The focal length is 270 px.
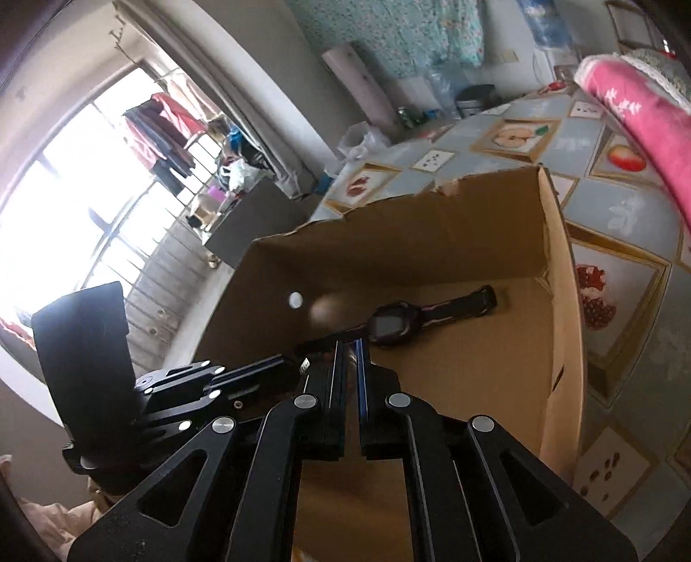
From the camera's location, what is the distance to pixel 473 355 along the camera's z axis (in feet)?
0.638

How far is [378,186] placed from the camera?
1.435 feet

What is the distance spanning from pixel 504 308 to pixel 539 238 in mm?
67

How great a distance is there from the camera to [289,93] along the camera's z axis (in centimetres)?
128.2

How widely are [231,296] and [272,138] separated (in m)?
1.658

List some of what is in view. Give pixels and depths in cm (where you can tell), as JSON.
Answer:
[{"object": "black wristwatch", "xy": [389, 324], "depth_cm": 24.5}, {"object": "bright window", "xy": [87, 195]}, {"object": "open cardboard box", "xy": [557, 303]}]

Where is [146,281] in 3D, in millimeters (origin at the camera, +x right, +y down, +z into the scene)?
(-1864, -28, 1856)

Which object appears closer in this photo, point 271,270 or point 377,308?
point 377,308

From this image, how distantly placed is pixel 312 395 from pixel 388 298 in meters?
0.206

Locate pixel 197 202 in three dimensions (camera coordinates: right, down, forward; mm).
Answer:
(-1067, -560, 1526)

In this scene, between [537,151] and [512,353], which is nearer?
[512,353]

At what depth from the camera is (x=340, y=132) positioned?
159.7cm

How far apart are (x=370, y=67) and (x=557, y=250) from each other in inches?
77.11

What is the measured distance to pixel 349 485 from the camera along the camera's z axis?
18.2 cm

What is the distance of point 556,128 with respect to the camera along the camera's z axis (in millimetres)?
256

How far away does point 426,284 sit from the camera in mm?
258

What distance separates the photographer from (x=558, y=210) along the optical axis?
0.097 meters

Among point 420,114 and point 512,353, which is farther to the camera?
point 420,114
